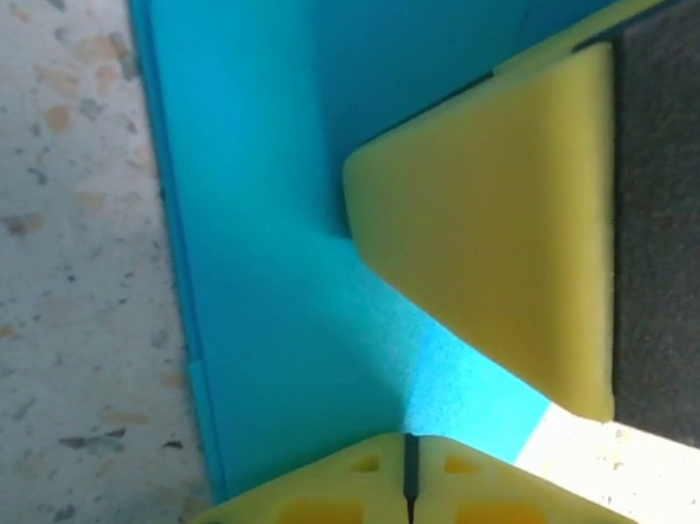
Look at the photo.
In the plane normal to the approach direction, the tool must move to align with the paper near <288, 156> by 1.6 centimetres left and 5.2 centimetres up.
